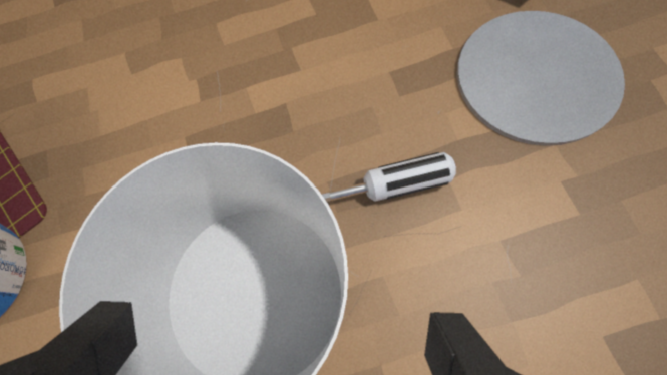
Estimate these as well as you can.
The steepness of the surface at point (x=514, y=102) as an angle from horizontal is 0 deg.
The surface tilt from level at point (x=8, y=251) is 80 deg.
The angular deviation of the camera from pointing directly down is 21 deg.
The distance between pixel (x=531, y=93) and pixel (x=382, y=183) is 120mm.
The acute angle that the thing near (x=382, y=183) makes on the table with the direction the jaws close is 15 deg.
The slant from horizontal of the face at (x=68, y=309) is 89 deg.
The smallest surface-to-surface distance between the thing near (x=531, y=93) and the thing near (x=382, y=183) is 40mm.
